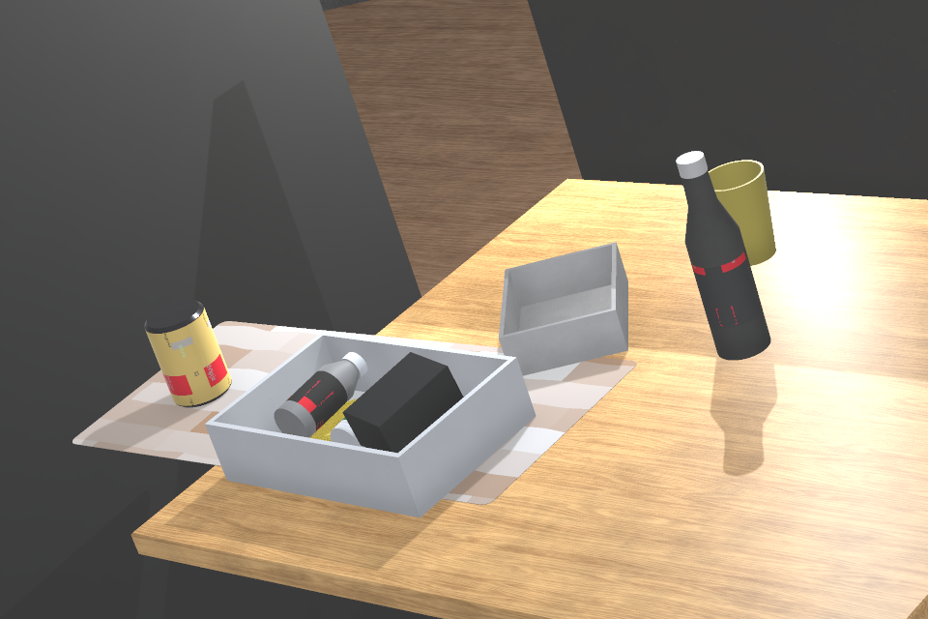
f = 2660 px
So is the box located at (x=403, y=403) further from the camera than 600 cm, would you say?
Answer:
no
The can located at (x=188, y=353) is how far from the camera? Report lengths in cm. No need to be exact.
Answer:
313 cm
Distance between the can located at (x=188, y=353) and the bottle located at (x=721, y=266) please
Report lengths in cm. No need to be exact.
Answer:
68 cm
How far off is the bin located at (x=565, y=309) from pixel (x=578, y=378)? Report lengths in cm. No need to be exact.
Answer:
17 cm
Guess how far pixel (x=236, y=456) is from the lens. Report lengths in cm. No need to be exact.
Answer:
293 cm
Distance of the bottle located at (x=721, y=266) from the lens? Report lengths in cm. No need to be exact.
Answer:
282 cm
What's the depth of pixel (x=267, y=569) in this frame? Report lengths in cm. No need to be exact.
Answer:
279 cm
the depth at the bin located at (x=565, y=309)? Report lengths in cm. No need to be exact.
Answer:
309 cm
